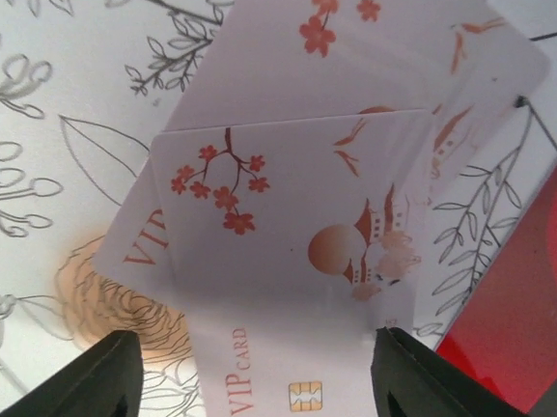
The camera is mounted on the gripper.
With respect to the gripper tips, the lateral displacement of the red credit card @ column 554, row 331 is 7 centimeters right.
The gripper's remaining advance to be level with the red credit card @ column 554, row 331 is 1 centimeter.
